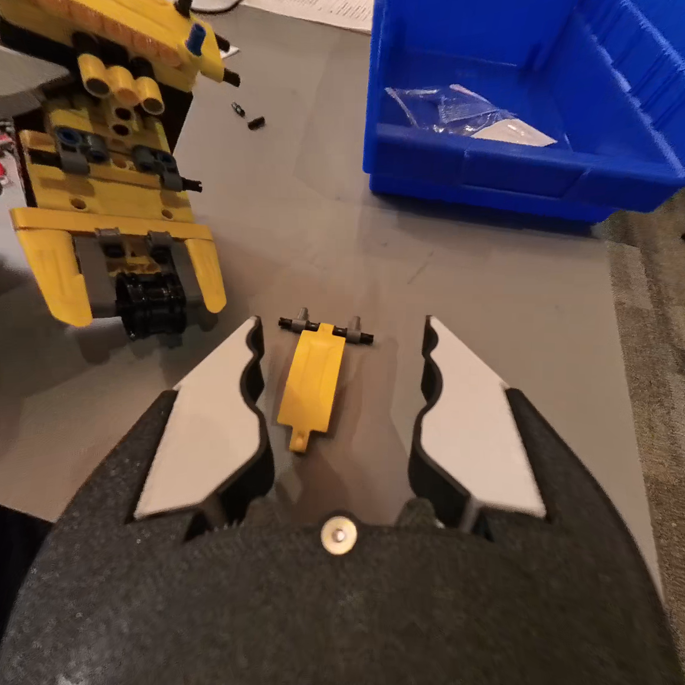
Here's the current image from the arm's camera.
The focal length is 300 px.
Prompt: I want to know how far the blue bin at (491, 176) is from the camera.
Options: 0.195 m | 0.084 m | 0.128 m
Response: 0.195 m

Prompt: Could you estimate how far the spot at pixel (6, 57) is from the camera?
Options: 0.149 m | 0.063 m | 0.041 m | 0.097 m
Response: 0.097 m

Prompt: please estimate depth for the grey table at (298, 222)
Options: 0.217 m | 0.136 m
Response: 0.217 m

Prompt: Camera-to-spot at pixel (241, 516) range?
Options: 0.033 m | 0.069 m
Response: 0.069 m

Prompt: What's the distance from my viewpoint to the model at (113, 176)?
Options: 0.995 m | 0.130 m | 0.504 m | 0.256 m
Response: 0.130 m

